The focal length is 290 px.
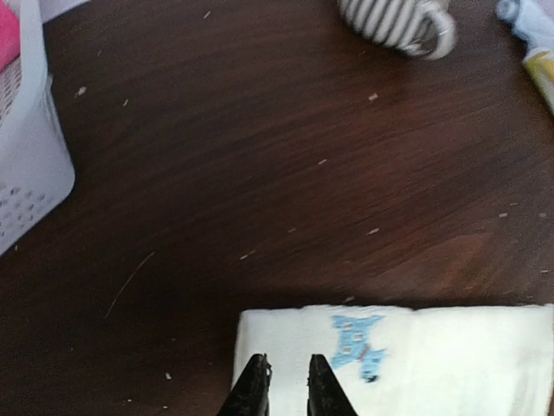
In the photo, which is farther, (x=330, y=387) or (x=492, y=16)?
(x=492, y=16)

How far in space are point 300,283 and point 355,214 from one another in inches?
2.27

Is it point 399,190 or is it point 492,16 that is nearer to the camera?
point 399,190

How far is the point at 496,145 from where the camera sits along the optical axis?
0.722ft

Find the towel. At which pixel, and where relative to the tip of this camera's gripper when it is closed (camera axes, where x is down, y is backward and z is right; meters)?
(407, 360), offset (0.036, -0.062, 0.075)

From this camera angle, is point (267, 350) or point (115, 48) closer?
point (267, 350)

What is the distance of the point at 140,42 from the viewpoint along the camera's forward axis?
0.215 m

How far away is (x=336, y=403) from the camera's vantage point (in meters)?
0.062

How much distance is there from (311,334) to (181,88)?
197 mm

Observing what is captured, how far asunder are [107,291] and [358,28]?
29.2cm

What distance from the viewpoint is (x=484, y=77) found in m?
0.246

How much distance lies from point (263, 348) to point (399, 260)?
0.103 m

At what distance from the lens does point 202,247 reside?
172 millimetres

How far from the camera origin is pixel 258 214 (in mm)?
181

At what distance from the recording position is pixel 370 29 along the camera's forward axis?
214 millimetres

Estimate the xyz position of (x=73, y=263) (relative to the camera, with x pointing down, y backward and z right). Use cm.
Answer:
(3.1, -16.0, -14.3)

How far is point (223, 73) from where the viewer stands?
20.9 cm

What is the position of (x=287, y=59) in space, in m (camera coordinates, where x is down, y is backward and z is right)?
(-0.131, -0.219, 0.003)
